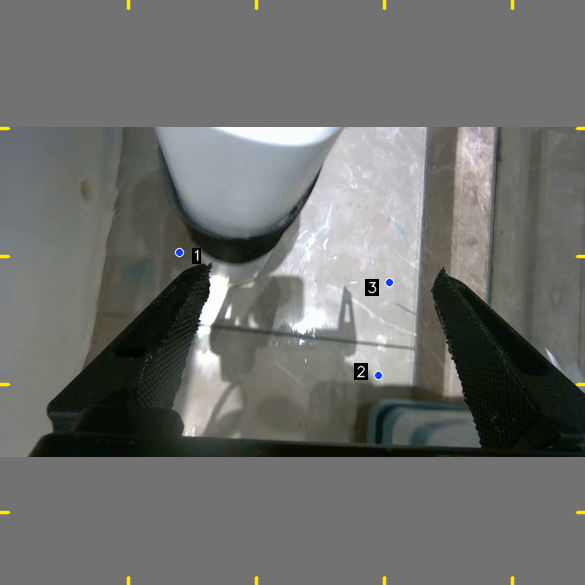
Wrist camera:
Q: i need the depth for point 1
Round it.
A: 27 centimeters
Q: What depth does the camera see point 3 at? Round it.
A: 32 centimeters
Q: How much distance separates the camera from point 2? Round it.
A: 30 centimeters
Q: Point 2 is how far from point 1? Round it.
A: 23 centimeters
